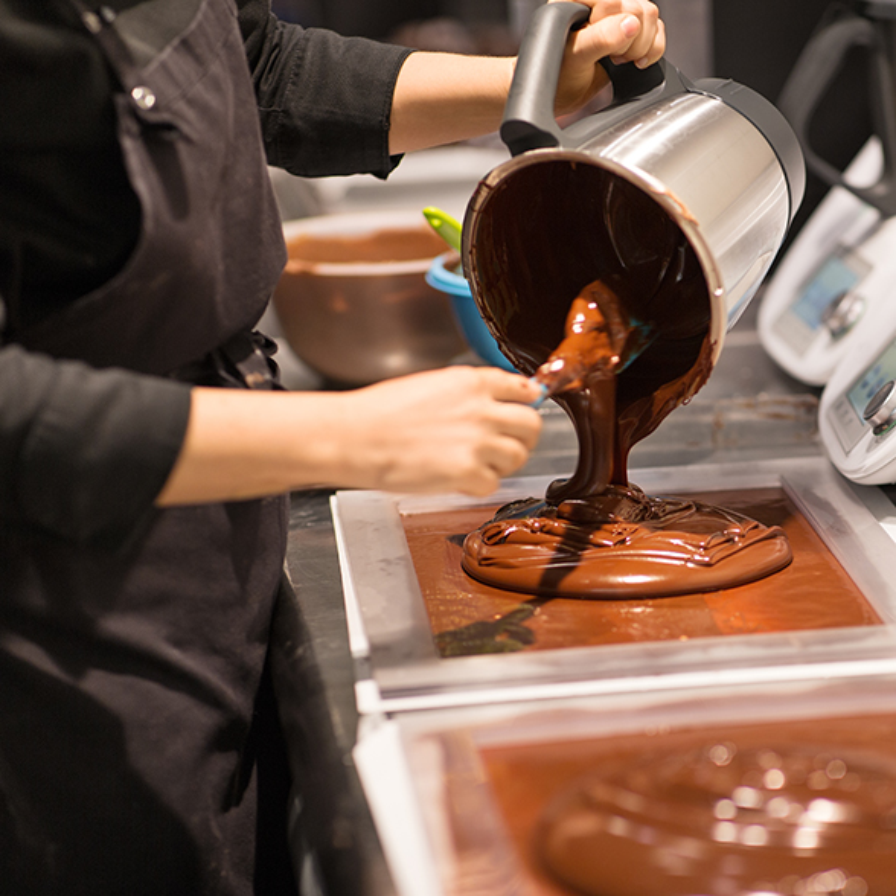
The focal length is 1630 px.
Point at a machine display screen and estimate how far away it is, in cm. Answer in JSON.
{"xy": [826, 288], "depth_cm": 125.8}
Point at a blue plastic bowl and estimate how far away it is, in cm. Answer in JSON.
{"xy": [467, 311], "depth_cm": 118.2}
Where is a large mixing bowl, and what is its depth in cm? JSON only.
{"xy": [364, 297], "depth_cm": 121.2}
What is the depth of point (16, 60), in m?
0.802
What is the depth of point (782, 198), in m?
0.961
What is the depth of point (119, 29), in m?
0.828
